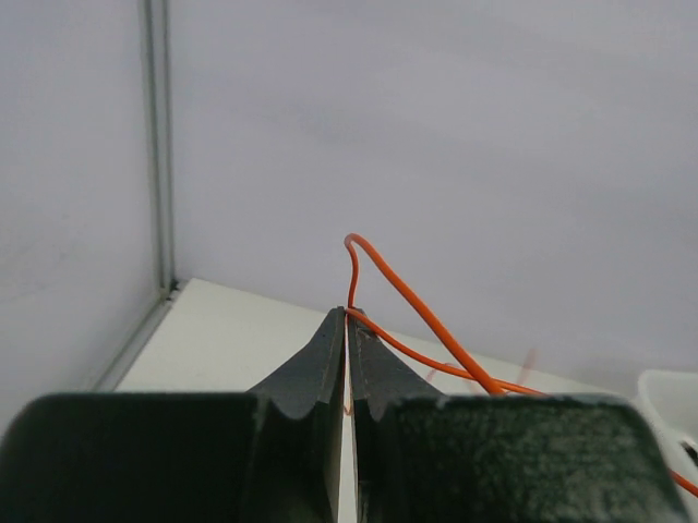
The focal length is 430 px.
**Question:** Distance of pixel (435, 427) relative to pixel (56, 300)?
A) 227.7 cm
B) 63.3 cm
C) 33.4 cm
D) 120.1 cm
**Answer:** B

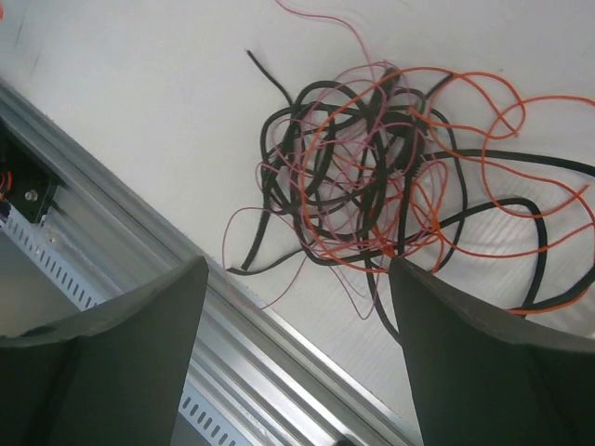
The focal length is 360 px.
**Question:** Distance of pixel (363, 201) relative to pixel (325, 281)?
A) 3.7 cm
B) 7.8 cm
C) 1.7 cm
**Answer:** B

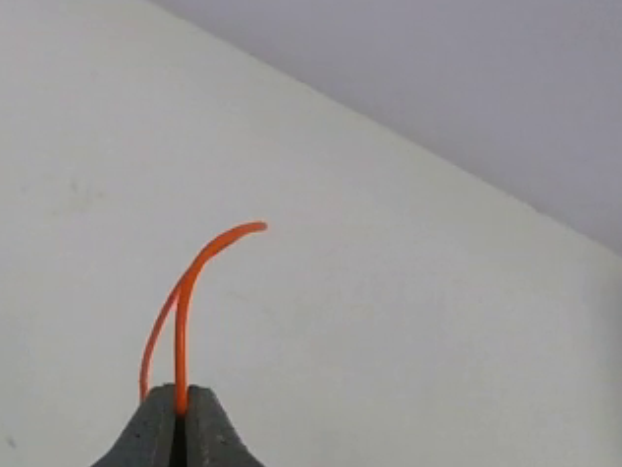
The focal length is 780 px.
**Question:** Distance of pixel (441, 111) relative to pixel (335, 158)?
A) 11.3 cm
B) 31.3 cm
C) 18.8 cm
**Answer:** A

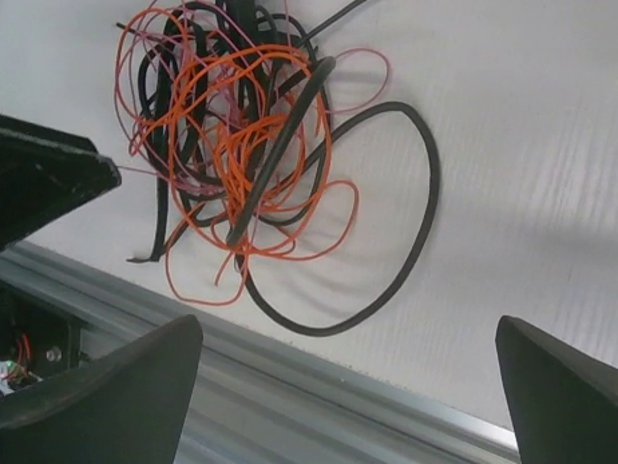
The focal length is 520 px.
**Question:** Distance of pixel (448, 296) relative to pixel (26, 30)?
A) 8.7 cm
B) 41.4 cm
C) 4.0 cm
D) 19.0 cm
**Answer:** B

